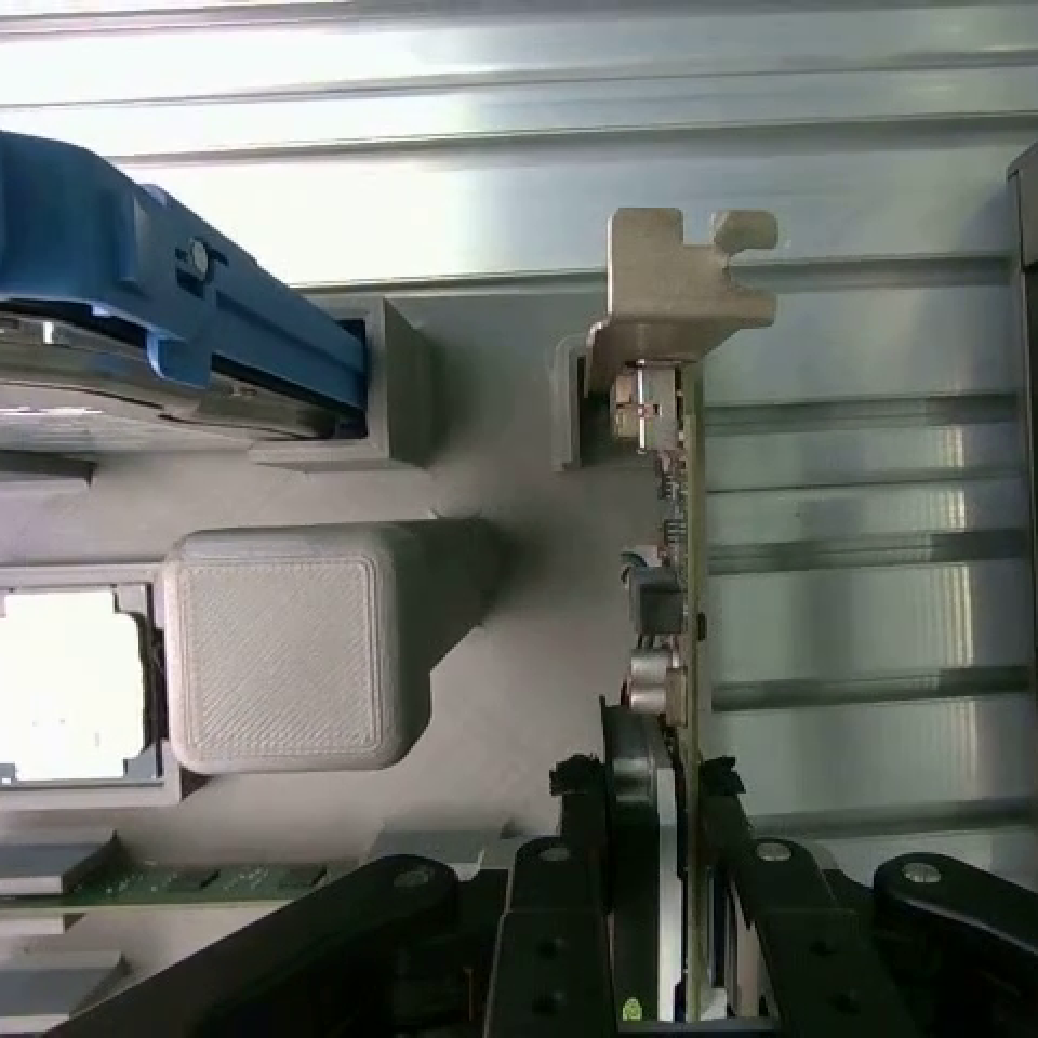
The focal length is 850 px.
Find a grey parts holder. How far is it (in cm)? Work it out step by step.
Position in the image: (308, 632)
Edges: (329, 526), (339, 768)
Size in pixels = √((339 - 329)² + (768 - 526)²) = 242 px
Real size ≈ 2.8 cm
Depth = focal length × real size / size in pixels = 850 × 2.8 / 242 = 9.8 cm
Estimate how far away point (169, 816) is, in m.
0.238
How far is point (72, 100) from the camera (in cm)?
24.0
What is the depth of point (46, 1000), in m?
0.221
